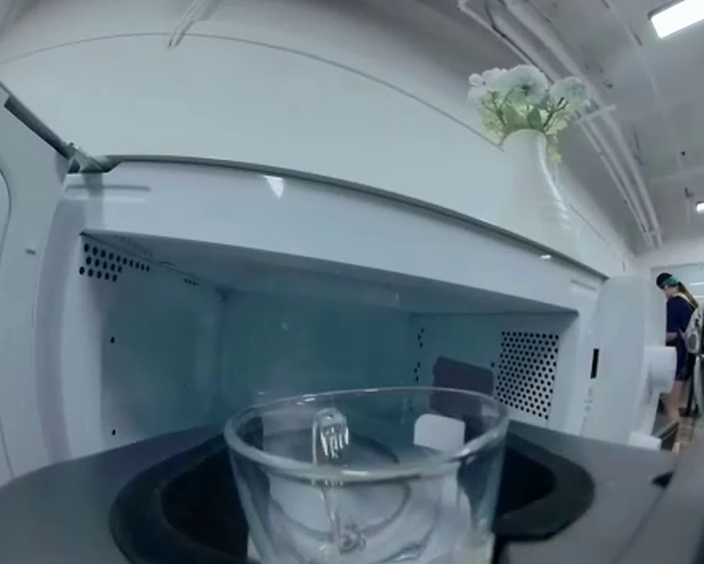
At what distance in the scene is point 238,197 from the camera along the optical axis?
8.8cm

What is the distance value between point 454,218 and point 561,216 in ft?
0.728

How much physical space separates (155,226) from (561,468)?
0.515ft

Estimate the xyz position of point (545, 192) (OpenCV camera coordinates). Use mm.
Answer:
(225, -110, 229)

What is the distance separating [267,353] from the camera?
1.064 feet

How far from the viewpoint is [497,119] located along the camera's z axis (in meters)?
0.272

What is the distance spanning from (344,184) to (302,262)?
37 millimetres

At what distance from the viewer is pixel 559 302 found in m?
0.121

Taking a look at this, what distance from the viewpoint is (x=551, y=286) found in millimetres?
120

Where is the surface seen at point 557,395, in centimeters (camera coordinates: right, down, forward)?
(14.8, 7.9, 12.8)

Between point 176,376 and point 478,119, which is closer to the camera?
point 176,376

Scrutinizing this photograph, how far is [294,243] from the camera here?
9.1cm

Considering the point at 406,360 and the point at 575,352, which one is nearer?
the point at 575,352

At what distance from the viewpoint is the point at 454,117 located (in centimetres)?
122.2

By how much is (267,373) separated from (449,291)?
29.3 centimetres

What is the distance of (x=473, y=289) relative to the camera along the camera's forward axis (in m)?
0.111

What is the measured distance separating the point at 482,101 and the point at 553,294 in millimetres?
322

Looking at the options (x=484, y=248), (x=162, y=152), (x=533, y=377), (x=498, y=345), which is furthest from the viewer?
(x=498, y=345)

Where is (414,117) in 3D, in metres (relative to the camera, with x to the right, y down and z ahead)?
(0.304, -0.839, 1.081)

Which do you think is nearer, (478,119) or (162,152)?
(162,152)

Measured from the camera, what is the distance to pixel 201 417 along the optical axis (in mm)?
250

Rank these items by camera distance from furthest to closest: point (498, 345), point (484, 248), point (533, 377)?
point (498, 345) > point (533, 377) > point (484, 248)

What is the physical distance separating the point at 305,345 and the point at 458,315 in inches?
8.38
